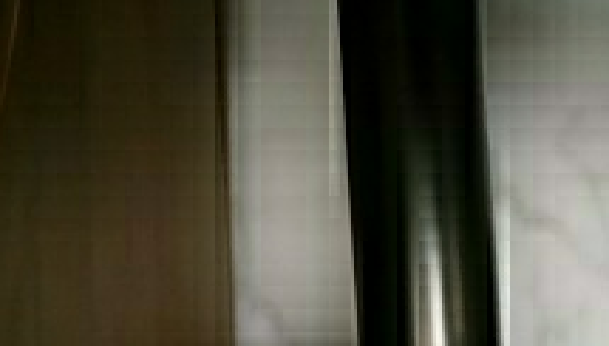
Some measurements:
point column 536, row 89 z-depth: 7.9 inches
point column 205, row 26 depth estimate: 8.0 inches
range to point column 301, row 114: 8.4 inches
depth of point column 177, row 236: 7.1 inches
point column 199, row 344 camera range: 7.4 inches
